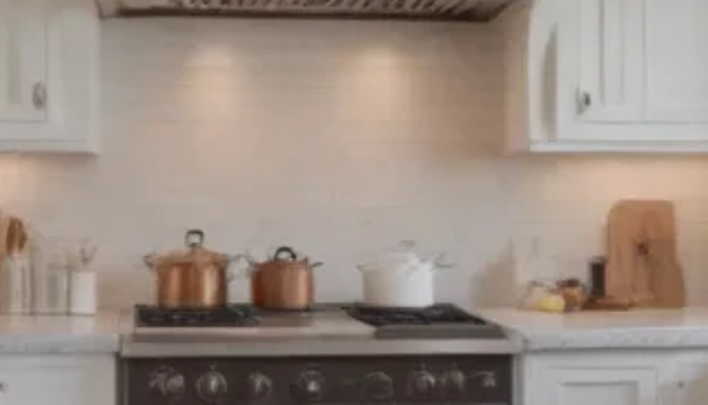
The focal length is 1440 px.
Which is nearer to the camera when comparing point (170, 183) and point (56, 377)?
point (56, 377)

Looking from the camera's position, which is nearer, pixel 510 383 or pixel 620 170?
pixel 510 383

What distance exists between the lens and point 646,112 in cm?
404

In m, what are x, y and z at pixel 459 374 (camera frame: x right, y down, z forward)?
(0.26, 0.42, 3.54)

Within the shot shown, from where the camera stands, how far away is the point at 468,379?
3540 mm

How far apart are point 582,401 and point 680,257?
98 cm

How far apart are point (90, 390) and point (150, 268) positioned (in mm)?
682

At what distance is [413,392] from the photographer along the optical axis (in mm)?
3527

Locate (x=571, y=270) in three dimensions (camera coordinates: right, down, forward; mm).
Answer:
(653, 205, 4332)

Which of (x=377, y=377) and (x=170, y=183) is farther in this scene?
(x=170, y=183)

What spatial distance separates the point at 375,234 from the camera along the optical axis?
4.29 meters

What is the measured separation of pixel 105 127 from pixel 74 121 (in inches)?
13.1

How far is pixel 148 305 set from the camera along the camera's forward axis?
405 cm

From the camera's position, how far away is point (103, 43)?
4.19 m

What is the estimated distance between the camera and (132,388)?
11.4ft

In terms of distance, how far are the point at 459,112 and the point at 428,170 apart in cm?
20

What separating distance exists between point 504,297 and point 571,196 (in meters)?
0.36

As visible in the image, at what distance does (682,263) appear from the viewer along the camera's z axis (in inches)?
173

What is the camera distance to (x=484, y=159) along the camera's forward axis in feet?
14.2

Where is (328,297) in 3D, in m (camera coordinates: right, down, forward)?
(-0.08, 0.28, 4.27)

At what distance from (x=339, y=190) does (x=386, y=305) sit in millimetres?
424
